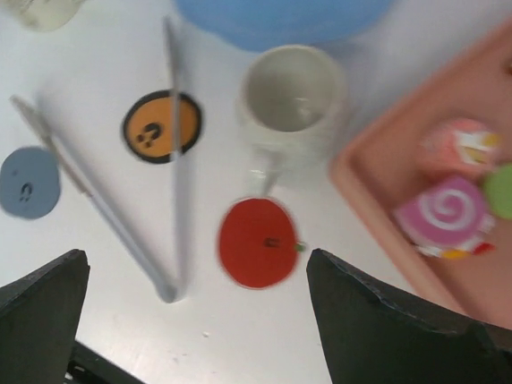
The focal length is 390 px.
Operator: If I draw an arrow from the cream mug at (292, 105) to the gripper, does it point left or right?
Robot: Left.
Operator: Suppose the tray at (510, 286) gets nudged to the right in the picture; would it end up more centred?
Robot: No.
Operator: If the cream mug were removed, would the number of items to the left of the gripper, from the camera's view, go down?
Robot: No.
